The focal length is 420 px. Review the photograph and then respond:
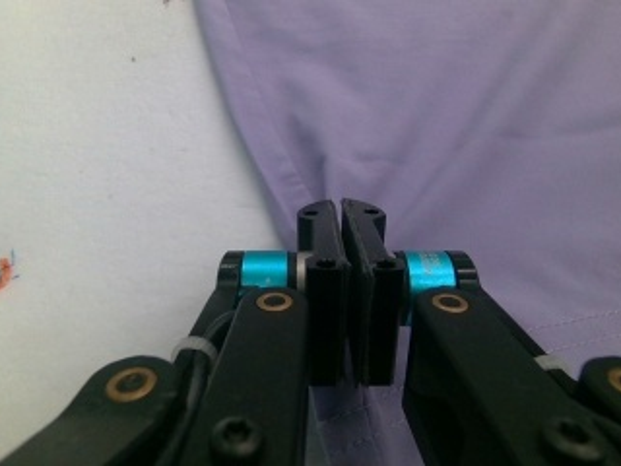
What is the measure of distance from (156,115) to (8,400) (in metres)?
0.10

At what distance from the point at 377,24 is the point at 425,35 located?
0.069 feet

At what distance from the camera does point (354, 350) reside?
83mm

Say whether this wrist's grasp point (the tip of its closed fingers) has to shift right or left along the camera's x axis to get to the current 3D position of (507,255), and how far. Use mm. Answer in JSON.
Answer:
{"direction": "right", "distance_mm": 43}

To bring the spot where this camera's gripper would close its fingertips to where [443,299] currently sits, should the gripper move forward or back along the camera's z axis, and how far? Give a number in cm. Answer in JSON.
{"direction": "back", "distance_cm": 3.9}

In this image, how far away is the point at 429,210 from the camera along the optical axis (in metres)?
0.12

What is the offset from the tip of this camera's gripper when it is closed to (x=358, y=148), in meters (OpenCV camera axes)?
(0.009, -0.036, 0.027)

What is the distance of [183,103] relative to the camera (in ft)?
0.49

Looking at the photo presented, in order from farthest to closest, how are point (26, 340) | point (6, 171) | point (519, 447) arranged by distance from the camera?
1. point (6, 171)
2. point (26, 340)
3. point (519, 447)

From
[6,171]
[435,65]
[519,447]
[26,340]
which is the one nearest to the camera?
[519,447]

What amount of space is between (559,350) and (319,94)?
0.363 feet

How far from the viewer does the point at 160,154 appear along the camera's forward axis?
0.448 ft

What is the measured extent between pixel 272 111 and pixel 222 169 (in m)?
0.03

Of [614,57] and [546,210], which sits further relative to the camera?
[614,57]

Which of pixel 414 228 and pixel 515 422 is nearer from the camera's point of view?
pixel 515 422

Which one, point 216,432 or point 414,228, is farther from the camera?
point 414,228

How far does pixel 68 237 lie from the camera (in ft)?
0.39

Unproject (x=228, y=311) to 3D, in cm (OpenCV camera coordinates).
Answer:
(-1.5, 1.5, 7.8)

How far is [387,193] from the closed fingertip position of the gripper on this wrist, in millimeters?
27

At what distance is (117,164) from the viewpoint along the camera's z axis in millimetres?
133

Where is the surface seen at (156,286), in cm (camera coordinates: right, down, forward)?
(-4.1, 1.4, 11.2)

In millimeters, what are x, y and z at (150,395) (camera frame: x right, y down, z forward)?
(-21, 22, 55)

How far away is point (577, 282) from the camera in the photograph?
0.341 feet

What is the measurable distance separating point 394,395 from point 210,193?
7.9 cm

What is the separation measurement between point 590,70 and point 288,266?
0.16 m

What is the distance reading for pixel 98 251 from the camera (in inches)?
4.60

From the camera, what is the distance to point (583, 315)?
0.10 metres
